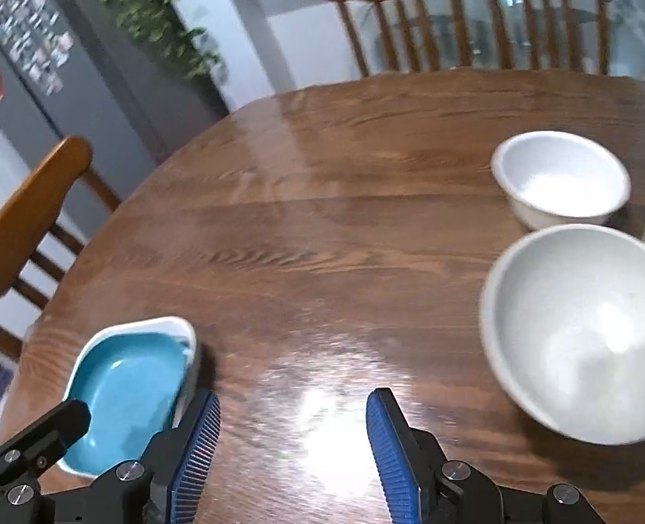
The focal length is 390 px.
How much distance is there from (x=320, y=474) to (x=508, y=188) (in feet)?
0.802

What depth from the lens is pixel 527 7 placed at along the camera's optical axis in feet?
2.795

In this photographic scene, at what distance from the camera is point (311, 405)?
250 mm

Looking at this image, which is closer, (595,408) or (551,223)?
(595,408)

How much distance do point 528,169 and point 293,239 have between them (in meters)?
0.235

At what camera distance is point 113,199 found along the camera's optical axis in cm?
67.2

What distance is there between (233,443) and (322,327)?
4.34 inches

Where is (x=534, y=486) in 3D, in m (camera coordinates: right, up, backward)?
(0.125, -0.124, -0.169)

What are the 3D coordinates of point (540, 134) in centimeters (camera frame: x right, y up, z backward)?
(19.9, 12.0, -29.9)

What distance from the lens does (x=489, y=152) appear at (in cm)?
38.0

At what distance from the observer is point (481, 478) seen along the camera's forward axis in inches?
2.82

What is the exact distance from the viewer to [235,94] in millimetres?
1439

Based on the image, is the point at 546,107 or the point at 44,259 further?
the point at 44,259

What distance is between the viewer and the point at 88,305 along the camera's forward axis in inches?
16.46

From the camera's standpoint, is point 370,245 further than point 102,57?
No

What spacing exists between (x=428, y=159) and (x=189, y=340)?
301mm

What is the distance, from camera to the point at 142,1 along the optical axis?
39.80 inches

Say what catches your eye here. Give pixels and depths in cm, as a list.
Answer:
- large bowl [593,333]: 21.2 cm
- medium bowl [562,186]: 30.3 cm
